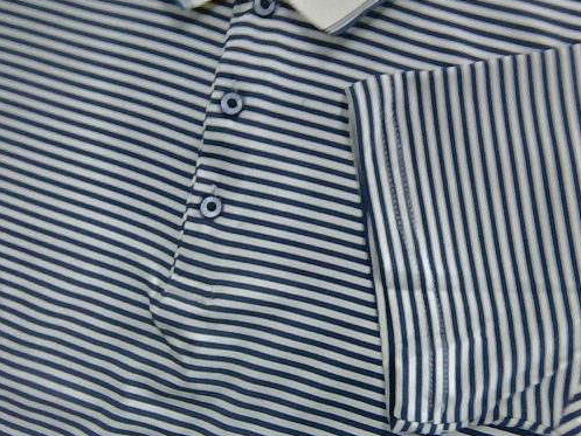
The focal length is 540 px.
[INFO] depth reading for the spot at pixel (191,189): 26.6 centimeters
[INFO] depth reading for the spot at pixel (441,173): 25.0 centimeters
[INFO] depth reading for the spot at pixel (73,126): 27.6 centimeters
